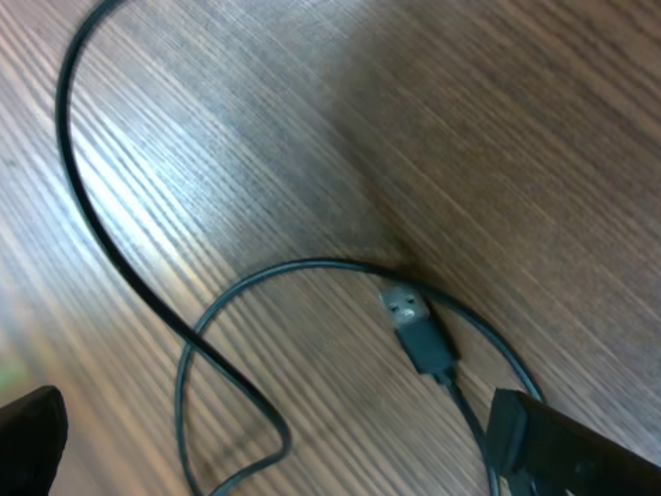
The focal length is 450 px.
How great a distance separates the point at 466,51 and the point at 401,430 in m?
0.12

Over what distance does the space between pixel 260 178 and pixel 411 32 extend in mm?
67

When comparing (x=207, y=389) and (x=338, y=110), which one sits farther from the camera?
(x=207, y=389)

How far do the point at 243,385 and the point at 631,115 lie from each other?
153 mm

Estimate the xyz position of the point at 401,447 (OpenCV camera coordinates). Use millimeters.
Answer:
(24, 69, 158)

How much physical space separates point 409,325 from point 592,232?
5.8 cm

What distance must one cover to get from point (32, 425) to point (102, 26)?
16.0 centimetres

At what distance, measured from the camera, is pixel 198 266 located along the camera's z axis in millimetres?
174

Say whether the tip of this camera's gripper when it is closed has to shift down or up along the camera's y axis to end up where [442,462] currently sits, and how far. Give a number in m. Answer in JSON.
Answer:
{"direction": "down", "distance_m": 0.037}

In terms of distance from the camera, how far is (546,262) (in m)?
0.14

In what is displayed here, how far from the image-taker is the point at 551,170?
5.17 inches

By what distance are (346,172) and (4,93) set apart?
6.80 inches

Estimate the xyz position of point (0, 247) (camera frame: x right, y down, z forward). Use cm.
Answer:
(-17.0, 0.0, 21.2)

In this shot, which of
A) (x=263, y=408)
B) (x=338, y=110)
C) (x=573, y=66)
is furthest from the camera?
(x=263, y=408)

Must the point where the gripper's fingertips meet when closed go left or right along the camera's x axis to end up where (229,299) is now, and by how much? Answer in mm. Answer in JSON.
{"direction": "left", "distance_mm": 29}

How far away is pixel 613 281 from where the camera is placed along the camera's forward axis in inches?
5.15

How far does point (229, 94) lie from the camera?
159 mm

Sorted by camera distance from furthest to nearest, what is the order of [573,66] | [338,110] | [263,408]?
[263,408] → [338,110] → [573,66]

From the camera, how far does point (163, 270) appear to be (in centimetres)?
18.0

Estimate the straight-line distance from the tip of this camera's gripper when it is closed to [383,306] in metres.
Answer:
0.07

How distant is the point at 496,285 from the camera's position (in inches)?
5.53

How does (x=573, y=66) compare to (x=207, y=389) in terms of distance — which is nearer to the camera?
(x=573, y=66)

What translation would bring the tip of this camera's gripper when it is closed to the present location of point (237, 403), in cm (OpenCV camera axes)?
(-2.8, 2.8, 8.4)

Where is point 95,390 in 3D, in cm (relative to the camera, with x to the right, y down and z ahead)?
(-11.4, 6.9, 20.5)

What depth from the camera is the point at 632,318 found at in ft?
0.43

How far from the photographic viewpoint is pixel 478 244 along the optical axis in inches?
5.52
